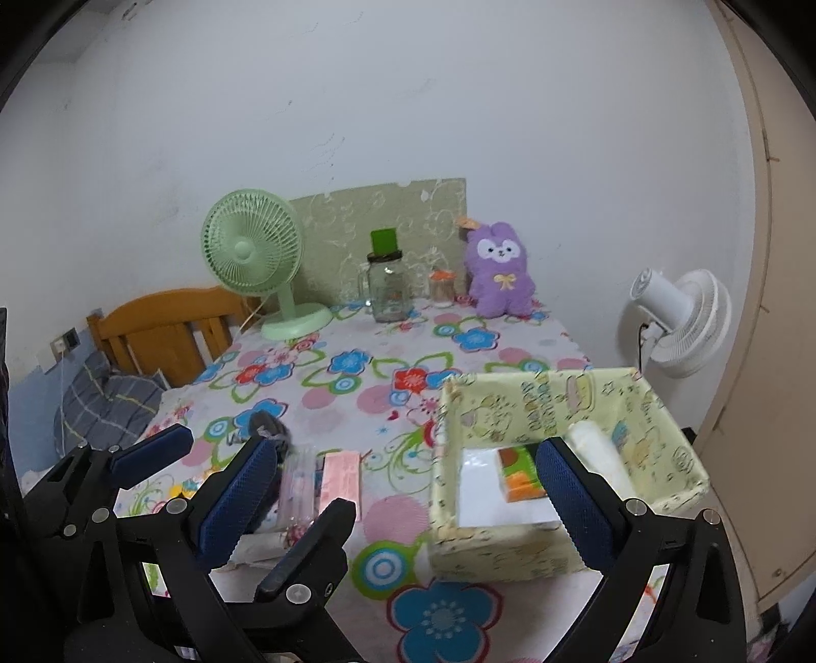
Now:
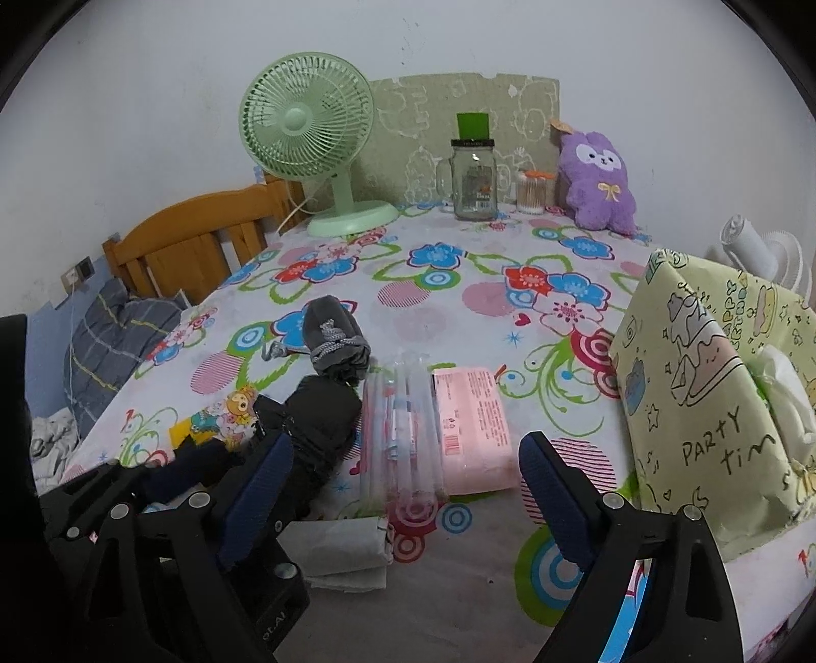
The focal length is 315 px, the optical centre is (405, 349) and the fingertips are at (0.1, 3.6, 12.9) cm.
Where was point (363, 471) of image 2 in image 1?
[278, 511]
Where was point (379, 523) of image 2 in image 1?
[283, 534]
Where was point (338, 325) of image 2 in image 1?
[267, 428]
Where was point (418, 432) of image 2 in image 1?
[305, 491]
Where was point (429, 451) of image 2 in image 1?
[311, 500]
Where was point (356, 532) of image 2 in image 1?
[271, 538]
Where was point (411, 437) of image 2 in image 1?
[300, 494]
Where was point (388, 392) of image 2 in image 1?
[294, 467]
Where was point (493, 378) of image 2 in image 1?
[359, 459]
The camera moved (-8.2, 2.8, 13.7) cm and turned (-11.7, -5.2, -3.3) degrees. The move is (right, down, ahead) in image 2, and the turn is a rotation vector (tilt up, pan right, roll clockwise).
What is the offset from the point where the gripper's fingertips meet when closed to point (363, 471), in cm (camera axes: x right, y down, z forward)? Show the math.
Same point in image 1: (278, 511)
Lens distortion: too large to triangulate
Depth by eye ≈ 15.9 cm
Right of the camera ≈ -2.3 cm
Down from the camera ≈ 6.5 cm
From the fingertips = (right, down, depth) − fingertips = (-2.3, 6.5, 15.9) − (0.1, 3.6, 12.9) = (-2.4, 2.9, 3.0) cm
Would closing now pinch that exact spot? no
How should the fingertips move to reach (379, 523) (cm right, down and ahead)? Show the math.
Same point in image 1: (283, 534)
Lens distortion: too large to triangulate
Depth by eye ≈ 12.6 cm
Right of the camera ≈ -1.2 cm
Down from the camera ≈ 7.8 cm
From the fingertips = (right, down, depth) − fingertips = (-1.2, 7.8, 12.6) − (0.1, 3.6, 12.9) = (-1.3, 4.2, -0.3) cm
Would closing now pinch that exact spot? no
